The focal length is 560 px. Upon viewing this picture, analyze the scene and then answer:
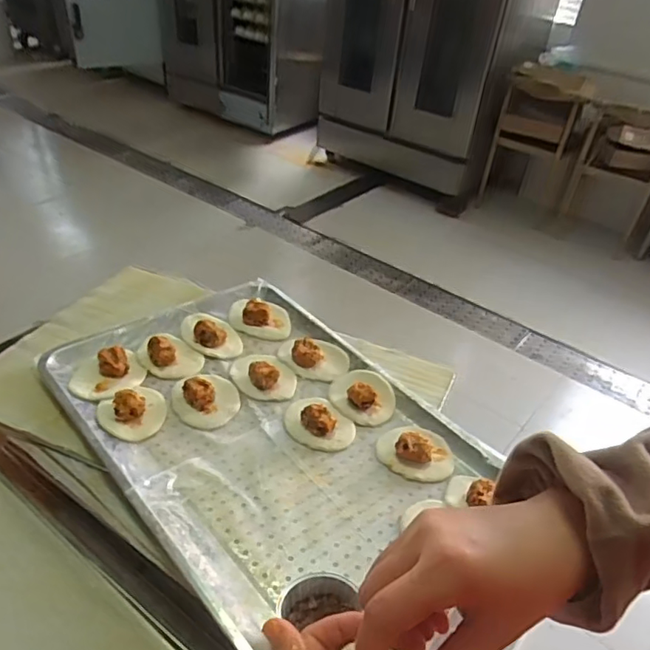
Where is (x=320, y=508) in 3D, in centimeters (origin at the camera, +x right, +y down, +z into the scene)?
(-0.6, 21.7, 61.0)

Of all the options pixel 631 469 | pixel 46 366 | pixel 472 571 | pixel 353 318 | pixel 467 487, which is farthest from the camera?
pixel 353 318

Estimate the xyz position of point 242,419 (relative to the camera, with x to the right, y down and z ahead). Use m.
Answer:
(-0.108, 0.132, 0.713)

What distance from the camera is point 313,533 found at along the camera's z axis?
584 millimetres

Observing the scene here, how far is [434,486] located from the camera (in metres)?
0.652

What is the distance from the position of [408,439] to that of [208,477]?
9.68 inches

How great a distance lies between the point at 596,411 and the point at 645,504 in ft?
6.325

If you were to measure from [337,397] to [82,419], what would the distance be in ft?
1.071

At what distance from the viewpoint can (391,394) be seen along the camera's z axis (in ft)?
2.509

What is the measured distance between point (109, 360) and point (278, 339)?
0.246 m

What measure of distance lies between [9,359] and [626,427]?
1.931 m

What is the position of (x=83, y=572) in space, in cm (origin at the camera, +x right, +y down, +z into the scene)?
(-26.1, 27.0, 55.6)

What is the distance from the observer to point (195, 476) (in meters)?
0.629

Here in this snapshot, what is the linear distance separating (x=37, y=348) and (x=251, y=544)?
1.436 ft

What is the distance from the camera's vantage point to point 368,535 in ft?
1.946

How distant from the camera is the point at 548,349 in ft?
7.496

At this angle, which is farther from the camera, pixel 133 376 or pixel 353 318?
pixel 353 318

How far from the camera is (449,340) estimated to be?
230.9 centimetres

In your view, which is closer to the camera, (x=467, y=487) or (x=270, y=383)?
(x=467, y=487)

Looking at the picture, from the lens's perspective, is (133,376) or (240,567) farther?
(133,376)

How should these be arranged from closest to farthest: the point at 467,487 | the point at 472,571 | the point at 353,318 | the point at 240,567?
the point at 472,571 < the point at 240,567 < the point at 467,487 < the point at 353,318

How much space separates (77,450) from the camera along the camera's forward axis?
25.37 inches

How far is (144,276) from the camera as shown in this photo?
0.936 meters
